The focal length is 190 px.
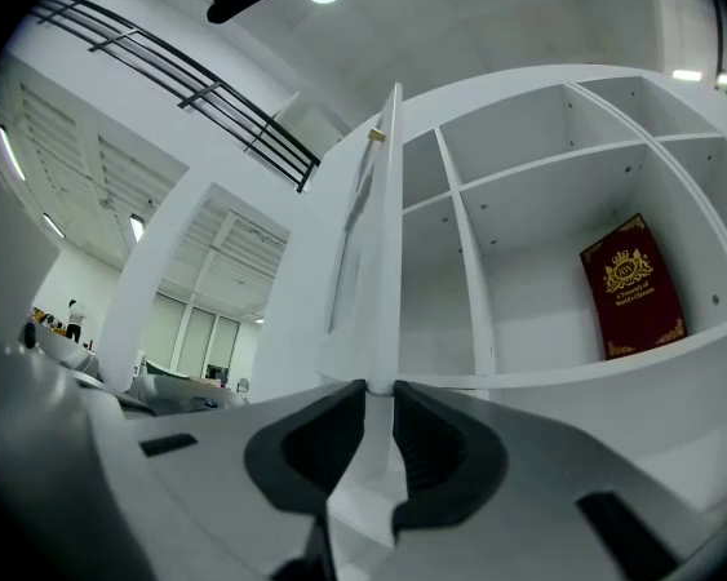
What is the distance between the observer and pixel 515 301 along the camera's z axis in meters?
0.38

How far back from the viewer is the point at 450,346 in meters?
0.45

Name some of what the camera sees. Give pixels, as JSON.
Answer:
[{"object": "red book", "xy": [633, 287]}]

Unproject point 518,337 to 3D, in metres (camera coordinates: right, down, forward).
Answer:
(0.340, 0.108, 0.352)

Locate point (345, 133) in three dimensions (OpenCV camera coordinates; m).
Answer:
(-0.381, -2.873, 2.997)

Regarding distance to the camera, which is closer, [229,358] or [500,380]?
[500,380]

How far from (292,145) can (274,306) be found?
214.4cm

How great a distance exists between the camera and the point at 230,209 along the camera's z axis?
147.4 centimetres

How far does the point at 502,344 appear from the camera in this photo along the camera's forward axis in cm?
37.1

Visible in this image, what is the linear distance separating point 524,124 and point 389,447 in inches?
38.96

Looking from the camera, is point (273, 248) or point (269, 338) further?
point (273, 248)

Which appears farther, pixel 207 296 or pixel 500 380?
pixel 207 296

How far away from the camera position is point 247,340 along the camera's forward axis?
6049 mm

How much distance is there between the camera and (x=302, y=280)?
3.718ft

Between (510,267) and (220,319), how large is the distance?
732.6cm

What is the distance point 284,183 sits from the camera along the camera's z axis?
1721 millimetres

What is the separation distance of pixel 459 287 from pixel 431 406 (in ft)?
1.54

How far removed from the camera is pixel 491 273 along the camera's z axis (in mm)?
444
